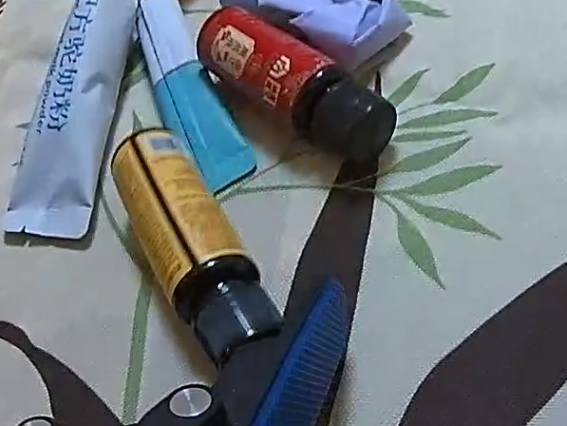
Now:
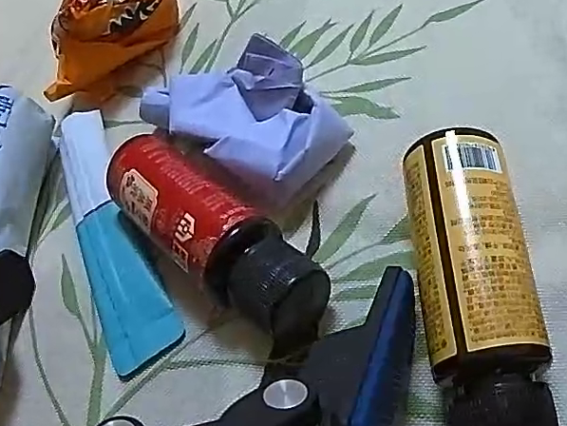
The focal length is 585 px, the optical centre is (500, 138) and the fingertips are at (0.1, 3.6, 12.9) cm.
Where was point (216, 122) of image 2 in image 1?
[300, 0]
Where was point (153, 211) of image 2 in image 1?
[248, 57]
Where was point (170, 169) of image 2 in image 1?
[262, 28]
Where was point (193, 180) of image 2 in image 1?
[283, 37]
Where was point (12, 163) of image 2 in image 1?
[103, 34]
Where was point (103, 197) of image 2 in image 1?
[187, 57]
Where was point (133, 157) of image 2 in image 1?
[227, 19]
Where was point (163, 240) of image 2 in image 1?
[253, 82]
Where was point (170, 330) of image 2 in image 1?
[242, 164]
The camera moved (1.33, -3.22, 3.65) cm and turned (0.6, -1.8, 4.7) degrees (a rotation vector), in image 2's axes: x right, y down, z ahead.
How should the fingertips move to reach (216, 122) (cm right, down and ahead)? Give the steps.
In image 1: (300, 0)
Lens distortion: too large to triangulate
Estimated depth ≈ 14.0 cm
Right of the camera ≈ -7.4 cm
Down from the camera ≈ -0.4 cm
From the fingertips = (right, down, depth) - fingertips = (-7.4, -0.4, 14.0) - (0.1, 3.6, 12.9) = (-7.5, -4.0, 1.1) cm
Between the fingers? no
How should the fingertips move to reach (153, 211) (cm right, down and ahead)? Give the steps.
In image 1: (248, 57)
Lens distortion: too large to triangulate
Estimated depth ≈ 12.0 cm
Right of the camera ≈ -8.2 cm
Down from the camera ≈ 1.7 cm
From the fingertips = (right, down, depth) - fingertips = (-8.2, 1.7, 12.0) - (0.1, 3.6, 12.9) = (-8.3, -1.9, -0.9) cm
Between the fingers? no
